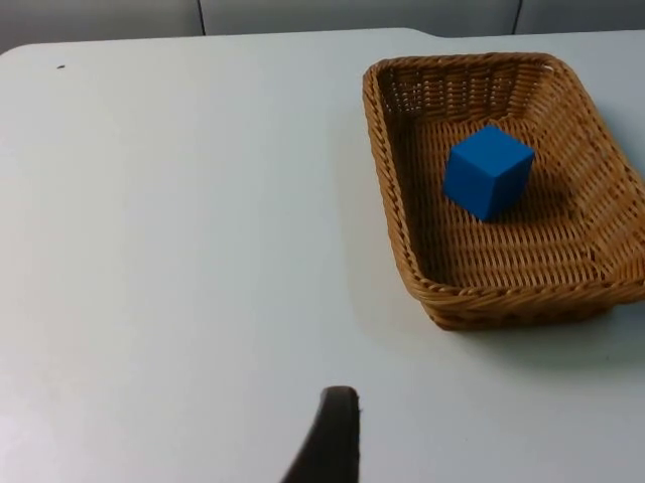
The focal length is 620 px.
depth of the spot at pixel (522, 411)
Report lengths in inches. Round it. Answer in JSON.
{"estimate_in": 17}

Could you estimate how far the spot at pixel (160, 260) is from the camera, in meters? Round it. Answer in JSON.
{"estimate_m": 0.53}

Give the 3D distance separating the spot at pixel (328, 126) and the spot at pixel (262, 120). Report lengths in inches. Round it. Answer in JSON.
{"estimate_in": 3}

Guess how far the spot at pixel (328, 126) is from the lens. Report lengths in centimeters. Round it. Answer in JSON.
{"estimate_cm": 65}

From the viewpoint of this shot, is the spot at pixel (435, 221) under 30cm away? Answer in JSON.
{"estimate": false}

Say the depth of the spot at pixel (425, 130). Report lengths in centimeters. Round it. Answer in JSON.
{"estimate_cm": 63}

